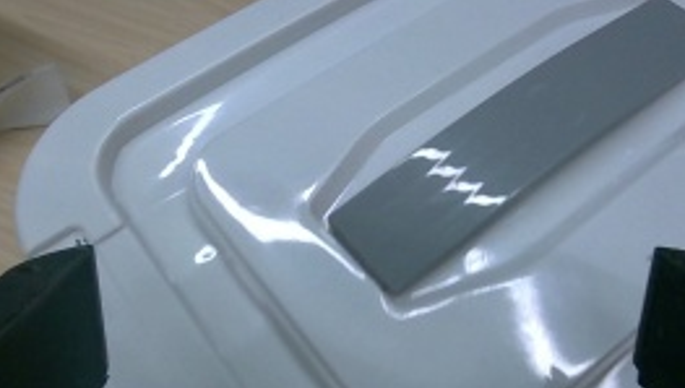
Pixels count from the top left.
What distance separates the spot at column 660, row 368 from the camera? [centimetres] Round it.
around 8 centimetres
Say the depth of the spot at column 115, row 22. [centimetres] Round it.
around 37 centimetres
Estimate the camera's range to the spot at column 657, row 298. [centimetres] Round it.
around 8 centimetres
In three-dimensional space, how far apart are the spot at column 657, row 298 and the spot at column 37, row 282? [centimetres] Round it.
around 9 centimetres
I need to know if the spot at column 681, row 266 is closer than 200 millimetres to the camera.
yes
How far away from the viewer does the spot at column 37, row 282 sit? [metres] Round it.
around 0.07 metres
